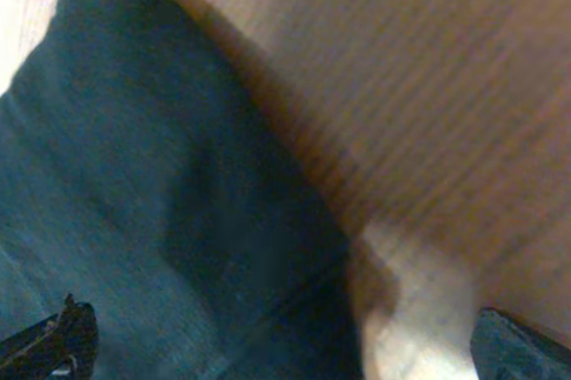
**Does reaching the dark cloth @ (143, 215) mean moving the hand left or right?
[a] right [b] left**
[b] left

**Is the gripper going to be short of the dark cloth even after moving 5 centimetres in the direction it points?
[a] Yes [b] No**
[b] No

**Gripper-frame vertical error to the dark cloth?**
Up by 1.6 centimetres.

